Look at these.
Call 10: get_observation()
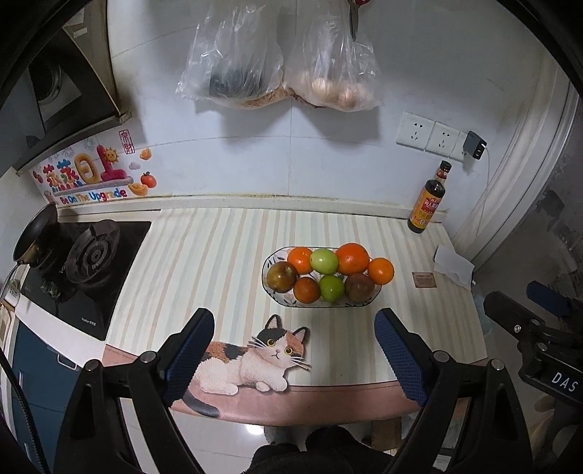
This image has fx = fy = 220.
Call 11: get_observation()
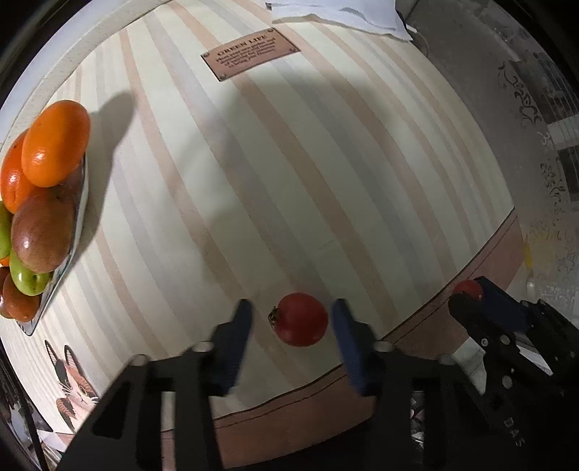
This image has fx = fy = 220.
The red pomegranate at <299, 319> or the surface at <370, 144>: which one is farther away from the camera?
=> surface at <370, 144>
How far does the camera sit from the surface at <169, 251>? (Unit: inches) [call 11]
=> 5.3
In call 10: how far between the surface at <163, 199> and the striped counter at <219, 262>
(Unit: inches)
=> 12.5
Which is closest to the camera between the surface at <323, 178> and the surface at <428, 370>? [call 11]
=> surface at <428, 370>
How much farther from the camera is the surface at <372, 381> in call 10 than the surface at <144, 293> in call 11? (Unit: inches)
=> 9.4
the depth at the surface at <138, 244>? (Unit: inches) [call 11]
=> 5.2
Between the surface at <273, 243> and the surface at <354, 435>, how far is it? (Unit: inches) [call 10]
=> 42.2
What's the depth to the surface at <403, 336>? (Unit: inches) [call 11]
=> 5.8
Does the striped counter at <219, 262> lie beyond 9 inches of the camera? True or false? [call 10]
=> true
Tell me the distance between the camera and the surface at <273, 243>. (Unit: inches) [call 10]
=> 22.9
